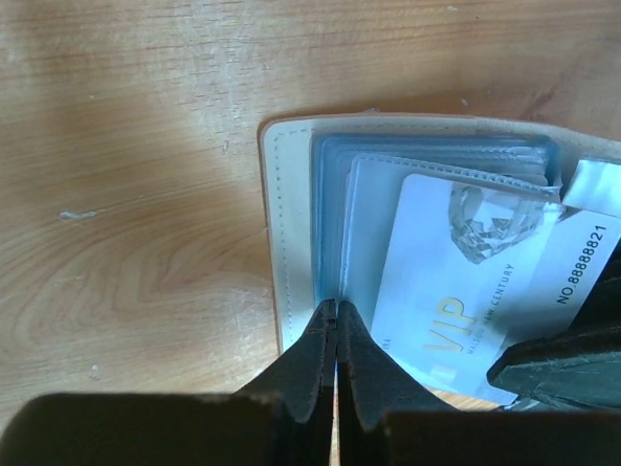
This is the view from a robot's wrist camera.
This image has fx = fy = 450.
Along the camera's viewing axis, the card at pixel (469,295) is 13cm out.
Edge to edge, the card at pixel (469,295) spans 5cm.
